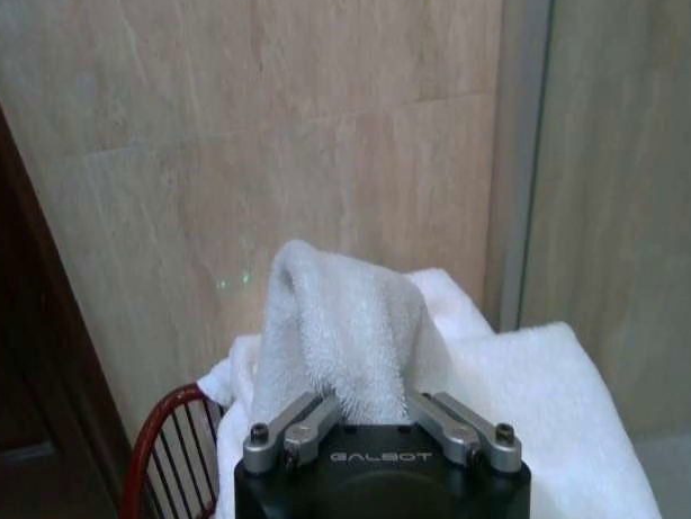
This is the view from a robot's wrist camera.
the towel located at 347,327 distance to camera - 186 mm
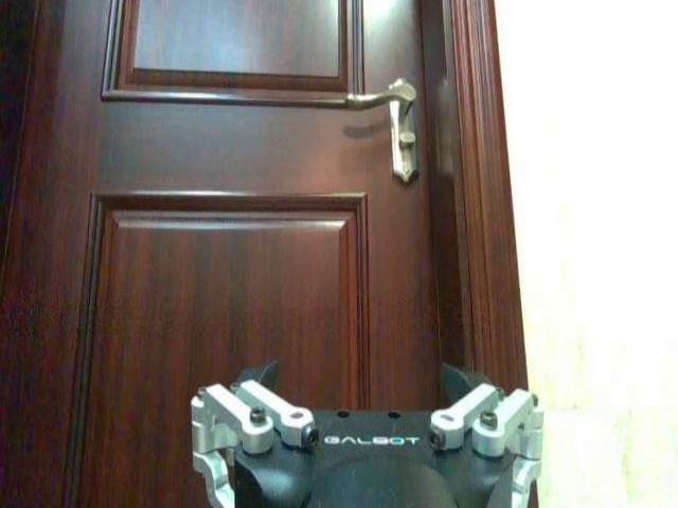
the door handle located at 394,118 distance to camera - 620 mm
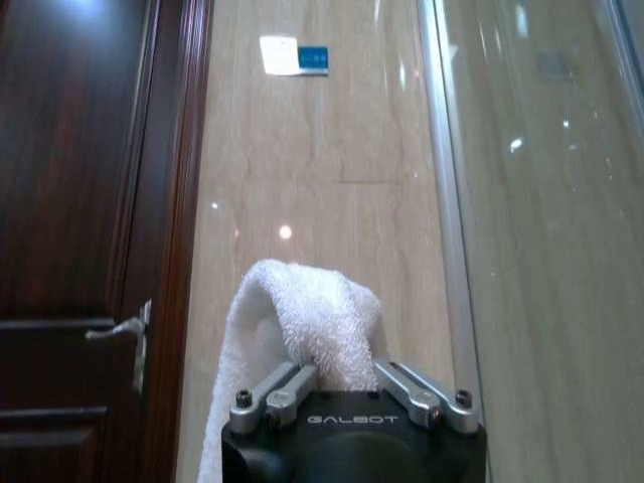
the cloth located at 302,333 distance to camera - 177 mm
